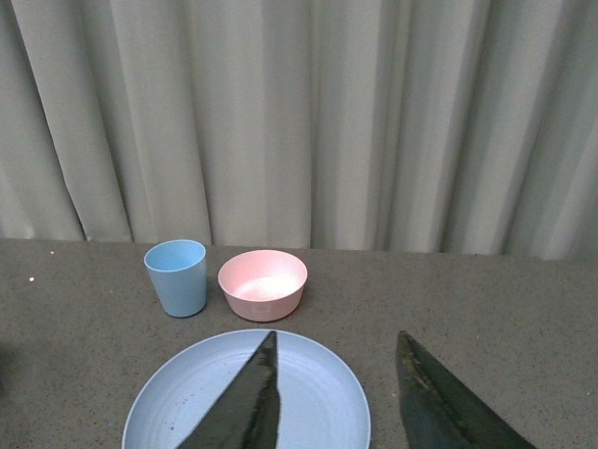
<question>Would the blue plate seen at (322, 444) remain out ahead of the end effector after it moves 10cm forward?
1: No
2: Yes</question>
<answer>2</answer>
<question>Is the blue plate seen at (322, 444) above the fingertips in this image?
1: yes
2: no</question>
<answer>2</answer>
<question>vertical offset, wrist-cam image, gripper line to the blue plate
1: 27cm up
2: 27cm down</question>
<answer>2</answer>
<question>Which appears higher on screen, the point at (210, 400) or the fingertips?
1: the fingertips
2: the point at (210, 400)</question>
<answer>1</answer>
